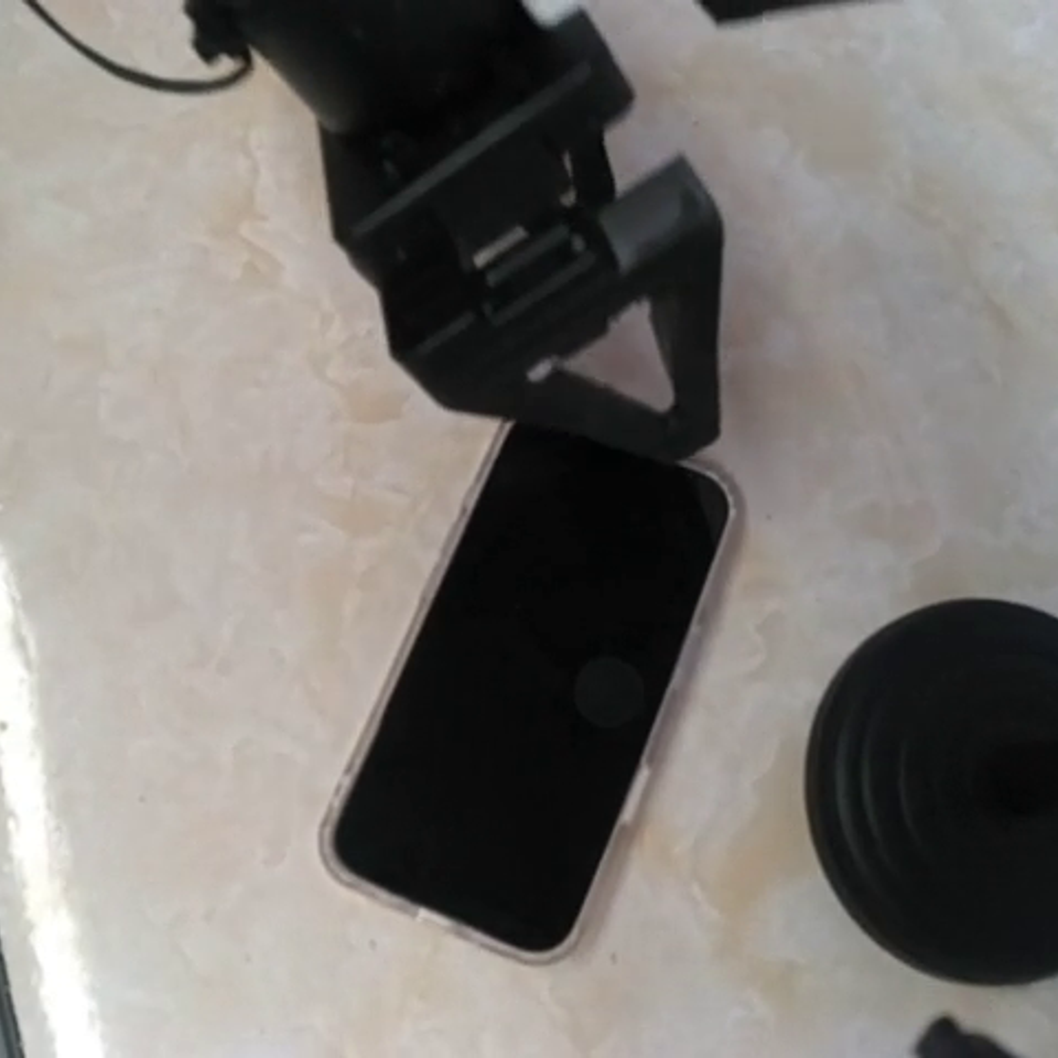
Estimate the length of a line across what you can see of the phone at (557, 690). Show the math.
Real size ≈ 7.3 cm
Endpoints: (416, 627), (651, 733)
Size in pixels = √((651 − 416)² + (733 − 627)²) = 258 px
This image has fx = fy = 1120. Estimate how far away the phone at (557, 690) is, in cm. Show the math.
Depth = focal length × real size ÷ size in pixels = 1120 × 7.3 ÷ 258 = 31.7 cm
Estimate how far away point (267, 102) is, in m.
0.384
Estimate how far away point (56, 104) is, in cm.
38.4
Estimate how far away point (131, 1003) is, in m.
0.283
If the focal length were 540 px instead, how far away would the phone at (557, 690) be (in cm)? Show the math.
Depth = focal length × real size ÷ size in pixels = 540 × 7.3 ÷ 258 = 15.3 cm
